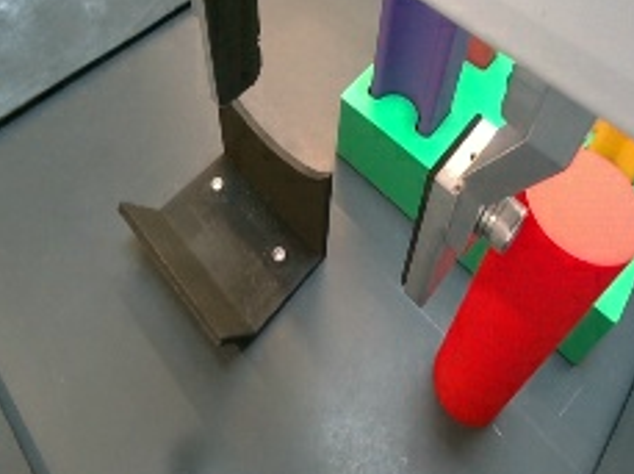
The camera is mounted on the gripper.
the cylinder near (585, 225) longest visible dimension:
15 cm
